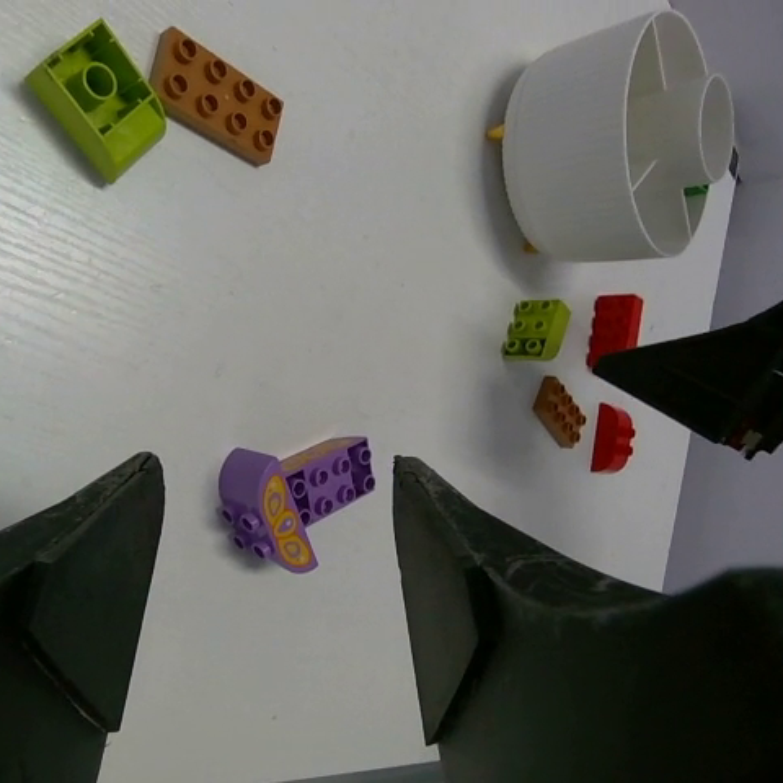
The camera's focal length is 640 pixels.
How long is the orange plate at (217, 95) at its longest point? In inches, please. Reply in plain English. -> At full length, the orange plate at (217, 95) measures close to 2.5 inches.
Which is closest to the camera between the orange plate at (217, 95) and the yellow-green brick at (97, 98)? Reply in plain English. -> Depth-wise, of the orange plate at (217, 95) and the yellow-green brick at (97, 98), the nearer is the yellow-green brick.
